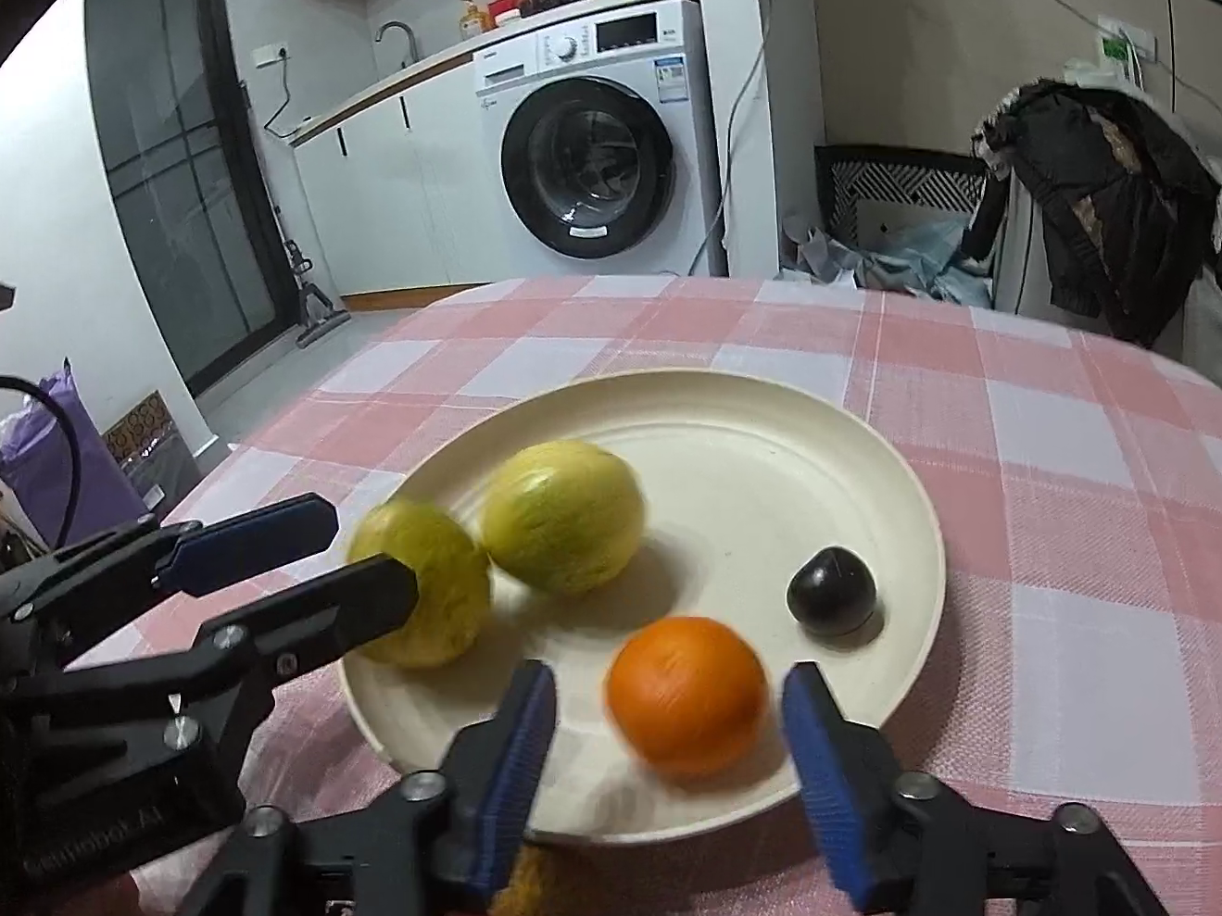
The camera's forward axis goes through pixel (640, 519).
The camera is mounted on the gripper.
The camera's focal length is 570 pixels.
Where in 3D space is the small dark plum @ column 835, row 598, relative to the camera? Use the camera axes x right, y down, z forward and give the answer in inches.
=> [1.8, 0.6, 6.1]
